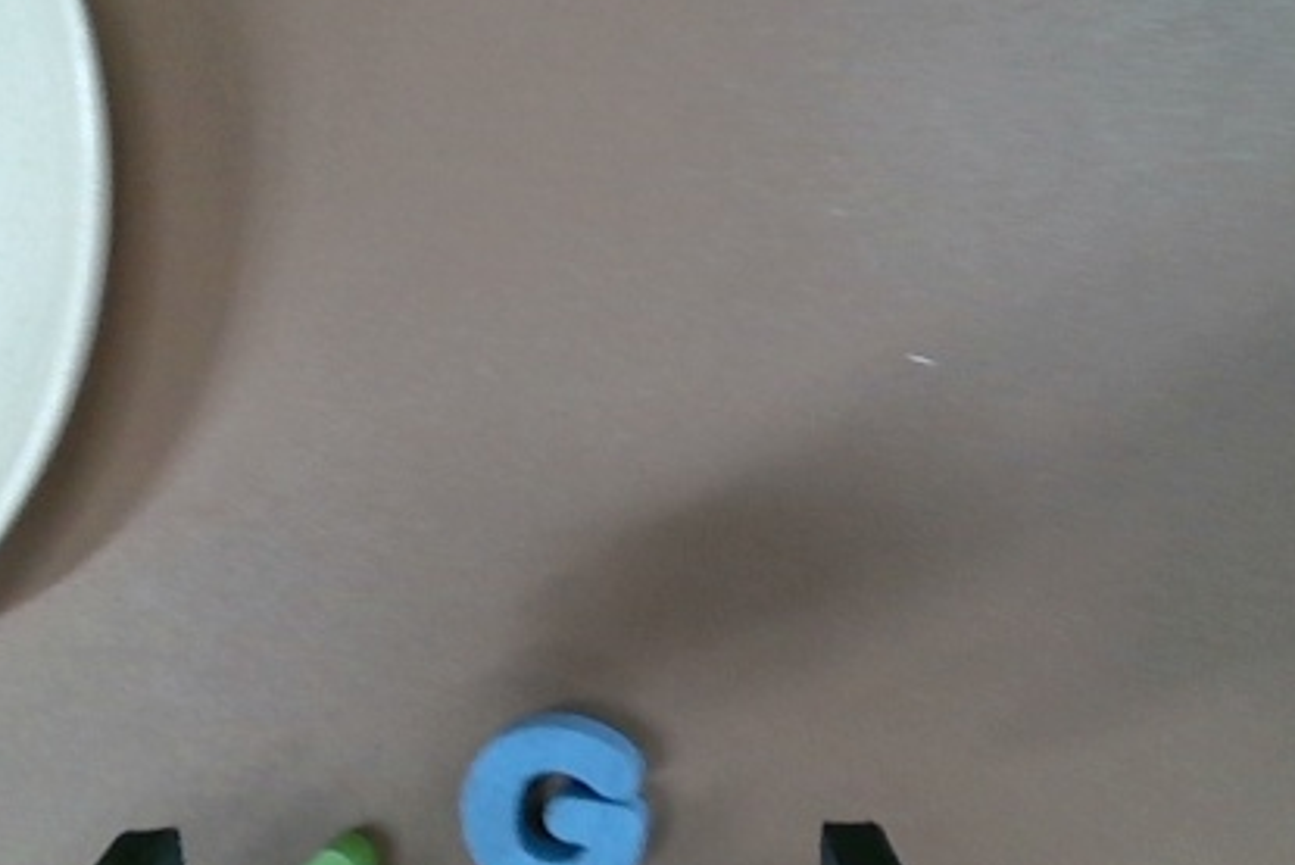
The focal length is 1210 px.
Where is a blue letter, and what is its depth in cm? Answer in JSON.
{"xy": [553, 807], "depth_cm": 20.1}
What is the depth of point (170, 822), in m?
0.23
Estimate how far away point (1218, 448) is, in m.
0.19
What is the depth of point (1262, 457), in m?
0.18
